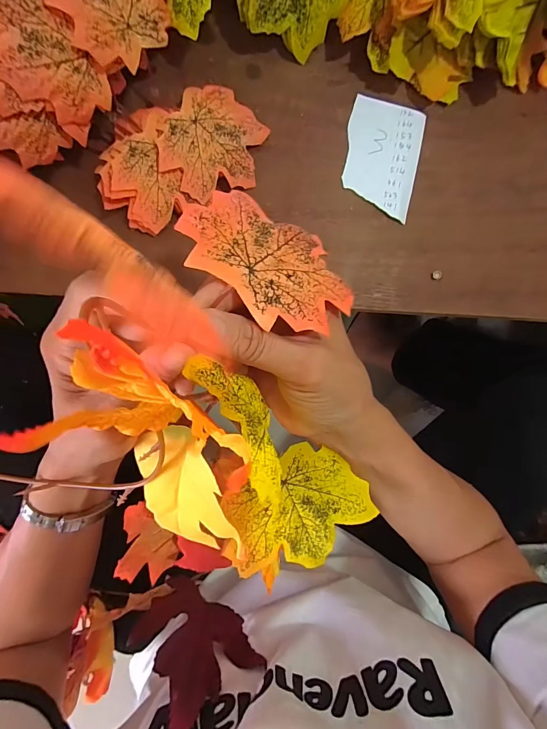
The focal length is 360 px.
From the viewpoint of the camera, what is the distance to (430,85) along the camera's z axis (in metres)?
0.32

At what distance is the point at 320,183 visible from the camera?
31.5 cm

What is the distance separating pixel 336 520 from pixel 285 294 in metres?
0.15

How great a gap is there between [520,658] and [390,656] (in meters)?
0.07

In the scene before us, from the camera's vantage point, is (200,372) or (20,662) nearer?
(200,372)

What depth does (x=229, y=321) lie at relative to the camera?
161 mm

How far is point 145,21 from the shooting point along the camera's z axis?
25.3cm

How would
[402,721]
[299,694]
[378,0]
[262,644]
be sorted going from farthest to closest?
[378,0]
[262,644]
[299,694]
[402,721]

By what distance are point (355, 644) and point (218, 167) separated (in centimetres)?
36.1

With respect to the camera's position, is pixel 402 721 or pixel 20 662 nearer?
pixel 402 721

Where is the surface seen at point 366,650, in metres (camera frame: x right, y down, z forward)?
(0.060, 0.184, 0.231)

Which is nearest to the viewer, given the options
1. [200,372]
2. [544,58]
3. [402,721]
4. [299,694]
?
[200,372]

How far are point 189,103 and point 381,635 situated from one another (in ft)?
1.33

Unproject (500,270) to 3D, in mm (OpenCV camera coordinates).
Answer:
(210, -87, 332)

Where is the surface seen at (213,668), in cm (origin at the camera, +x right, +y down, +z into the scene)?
(-3.9, 19.7, 23.3)

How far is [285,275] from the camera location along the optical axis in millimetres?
171

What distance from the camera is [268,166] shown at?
309mm

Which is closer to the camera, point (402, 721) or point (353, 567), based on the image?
point (402, 721)

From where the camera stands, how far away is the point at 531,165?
1.106 feet

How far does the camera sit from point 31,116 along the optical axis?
0.24m

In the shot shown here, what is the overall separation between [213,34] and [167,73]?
0.05m

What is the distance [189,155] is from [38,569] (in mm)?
316

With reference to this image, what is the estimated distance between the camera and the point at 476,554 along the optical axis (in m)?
0.28
